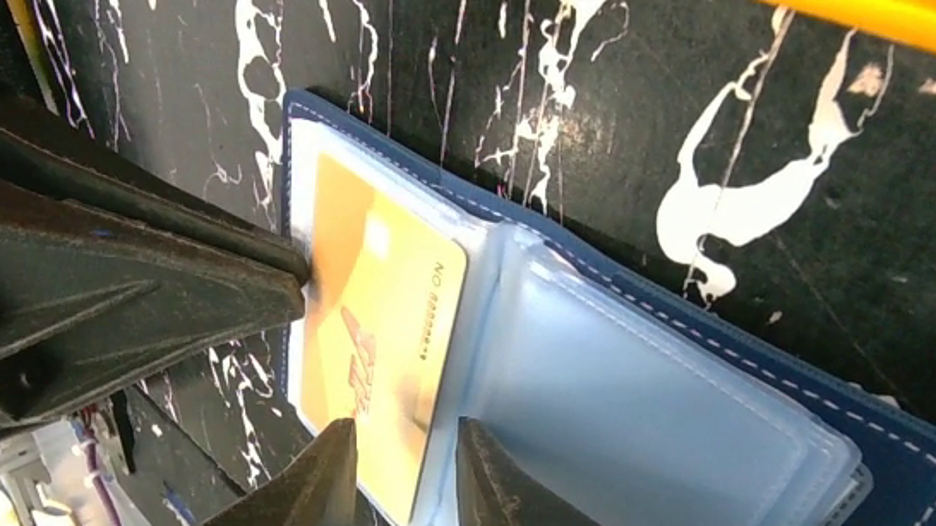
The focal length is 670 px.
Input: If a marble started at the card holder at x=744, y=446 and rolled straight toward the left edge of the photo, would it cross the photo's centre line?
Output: yes
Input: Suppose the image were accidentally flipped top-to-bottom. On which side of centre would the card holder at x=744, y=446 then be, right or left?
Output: right
